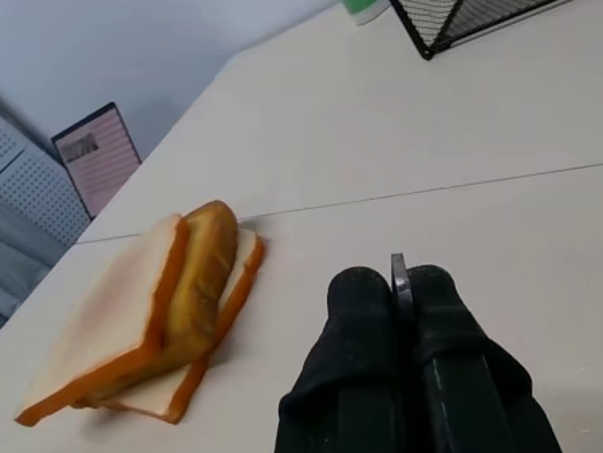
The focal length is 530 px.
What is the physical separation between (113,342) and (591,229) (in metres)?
0.237

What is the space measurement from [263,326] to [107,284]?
0.122 metres

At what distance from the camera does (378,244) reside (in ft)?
0.904

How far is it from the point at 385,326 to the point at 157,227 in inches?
12.26

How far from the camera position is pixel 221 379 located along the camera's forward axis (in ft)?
0.924

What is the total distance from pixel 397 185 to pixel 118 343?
0.174 meters

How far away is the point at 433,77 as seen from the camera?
370 millimetres

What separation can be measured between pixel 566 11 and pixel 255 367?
0.281 meters

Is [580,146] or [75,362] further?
[75,362]

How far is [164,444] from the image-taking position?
28.1 centimetres

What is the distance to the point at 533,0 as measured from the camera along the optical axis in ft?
1.145

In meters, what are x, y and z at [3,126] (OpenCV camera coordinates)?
(-0.733, -0.245, 1.364)

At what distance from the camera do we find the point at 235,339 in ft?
0.975

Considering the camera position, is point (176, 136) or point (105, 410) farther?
point (176, 136)

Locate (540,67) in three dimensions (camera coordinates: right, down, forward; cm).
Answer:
(13.5, -9.0, 29.5)

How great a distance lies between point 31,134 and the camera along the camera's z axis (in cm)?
141.7

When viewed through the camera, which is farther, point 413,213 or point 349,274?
point 413,213

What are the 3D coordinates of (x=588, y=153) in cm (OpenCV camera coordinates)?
(12.6, -3.2, 22.5)

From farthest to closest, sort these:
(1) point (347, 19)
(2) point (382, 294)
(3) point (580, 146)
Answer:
1. (1) point (347, 19)
2. (3) point (580, 146)
3. (2) point (382, 294)

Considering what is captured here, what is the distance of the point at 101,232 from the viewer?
25.24 inches

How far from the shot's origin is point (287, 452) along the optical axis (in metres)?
0.061

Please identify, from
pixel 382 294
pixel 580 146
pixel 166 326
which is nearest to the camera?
pixel 382 294

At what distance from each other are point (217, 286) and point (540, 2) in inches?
10.59
